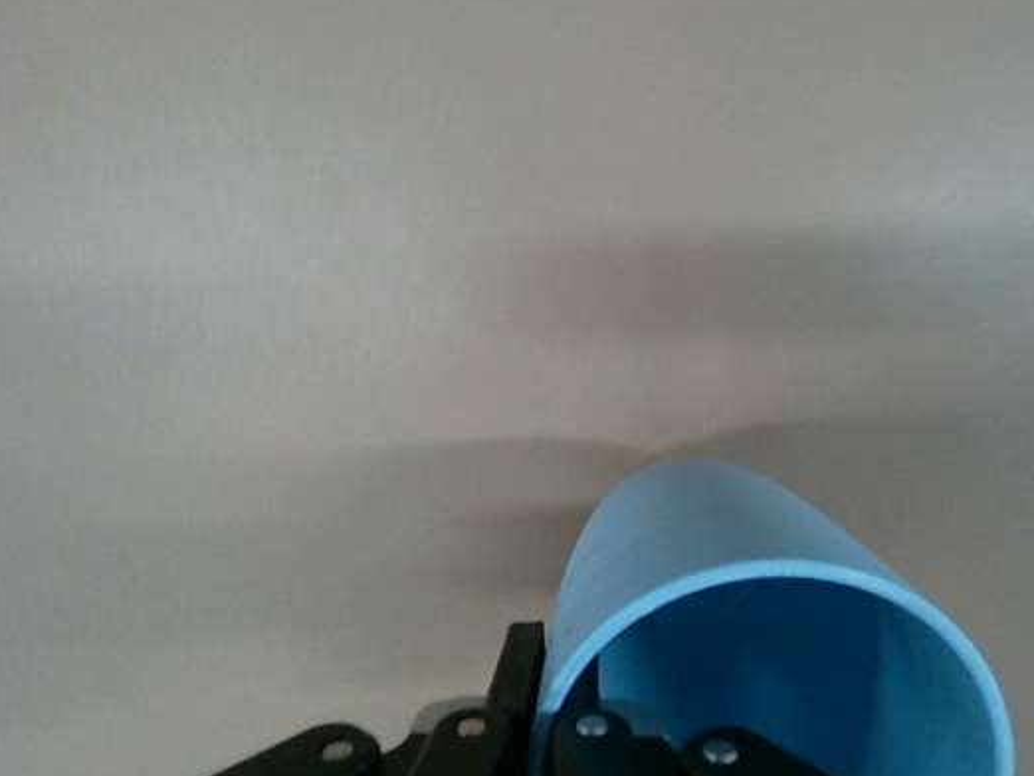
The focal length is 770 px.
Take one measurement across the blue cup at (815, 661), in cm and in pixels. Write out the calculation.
True size ≈ 6.8 cm
Endpoints: (545, 666), (981, 658)
Apparent size = √((981 − 545)² + (666 − 658)²) = 436 px
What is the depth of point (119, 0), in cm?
20.9
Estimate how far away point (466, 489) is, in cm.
23.8
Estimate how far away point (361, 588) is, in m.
0.242
